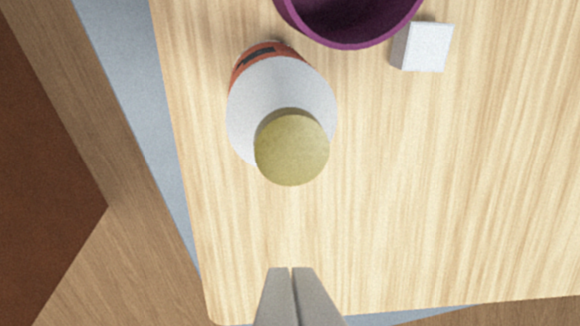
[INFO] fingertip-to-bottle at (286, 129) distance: 6.3 cm.
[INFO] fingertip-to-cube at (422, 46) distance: 21.6 cm.
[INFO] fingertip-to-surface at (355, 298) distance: 30.1 cm.
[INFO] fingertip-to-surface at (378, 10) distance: 20.0 cm.
